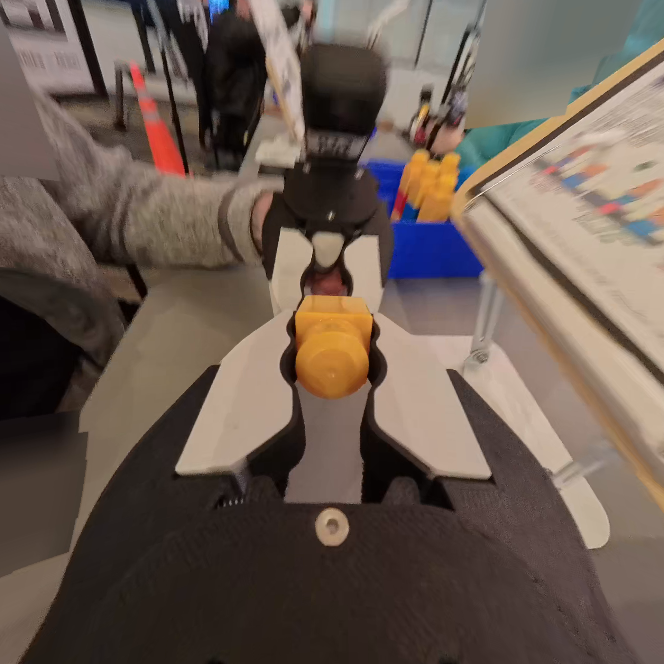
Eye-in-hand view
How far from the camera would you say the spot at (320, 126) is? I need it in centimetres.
It's about 16.6 centimetres away.
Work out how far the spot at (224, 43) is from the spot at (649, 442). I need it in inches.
approx 92.1 inches
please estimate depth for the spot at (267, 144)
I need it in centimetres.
About 117.8 centimetres from the camera.
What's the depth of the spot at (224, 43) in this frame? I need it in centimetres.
Roughly 157.3 centimetres.
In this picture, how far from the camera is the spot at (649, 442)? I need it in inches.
That's 3.9 inches.
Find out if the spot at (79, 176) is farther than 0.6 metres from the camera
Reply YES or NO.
NO.
